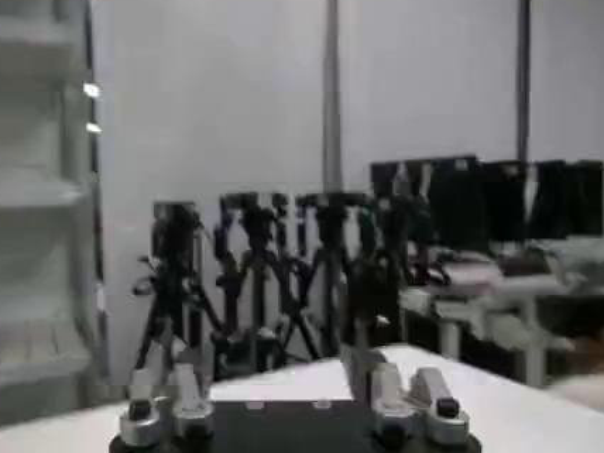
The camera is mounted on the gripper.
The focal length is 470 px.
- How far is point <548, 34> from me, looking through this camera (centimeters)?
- 277.0cm
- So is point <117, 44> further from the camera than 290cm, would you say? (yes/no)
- no
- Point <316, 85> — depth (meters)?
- 1.970m
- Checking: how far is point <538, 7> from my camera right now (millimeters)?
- 2713mm
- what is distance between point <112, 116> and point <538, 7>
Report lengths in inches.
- 94.4in
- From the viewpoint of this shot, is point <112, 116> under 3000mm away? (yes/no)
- yes
